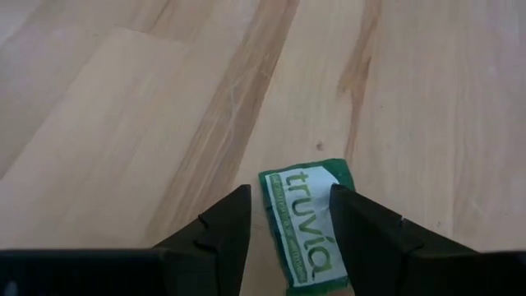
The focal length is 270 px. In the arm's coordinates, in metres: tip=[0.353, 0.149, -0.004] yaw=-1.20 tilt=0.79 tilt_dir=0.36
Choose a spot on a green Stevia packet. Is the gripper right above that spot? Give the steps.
Green Stevia packet: pixel (294, 185)
Spot straight below the gripper: (289, 195)
Error right in the picture ≈ 0.002 m
Error up in the picture ≈ 0.005 m
Picture right, in the arm's axes = (cos(yaw), sin(yaw)) = (cos(-1.20), sin(-1.20)) = (0.362, -0.932)
Picture up, in the arm's axes = (-sin(yaw), cos(yaw)) = (0.932, 0.362)
Move = error right · picture right + error up · picture up = 0.002 · (0.362, -0.932) + 0.005 · (0.932, 0.362) = (0.005, 0.000) m
Goal = tip + move = (0.353, 0.149) + (0.005, 0.000) = (0.358, 0.149) m
Length of the move = √(0.005² + 0.000²) = 0.005 m
Lined up (within 0.02 m)? 0.005 < 0.02, so yes
